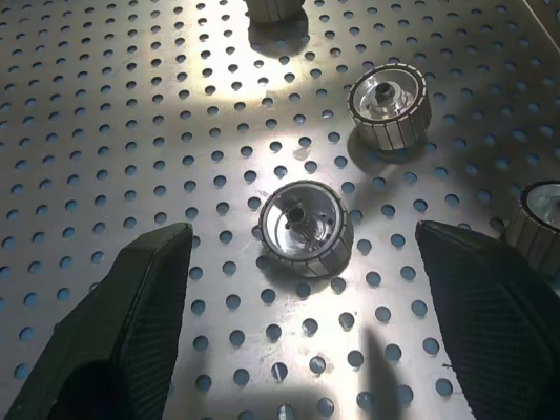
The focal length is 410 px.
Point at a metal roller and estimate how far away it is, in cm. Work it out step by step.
Position in the image: (552, 225)
Opposite edges: (550, 181), (550, 275)
Size in the image = 275 - 181 = 94 px
True size ≈ 3.7 cm
Depth = focal length × true size / size in the image = 410 × 3.7 / 94 = 16.1 cm
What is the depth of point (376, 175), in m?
0.190
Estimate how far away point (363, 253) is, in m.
0.175
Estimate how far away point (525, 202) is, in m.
0.160
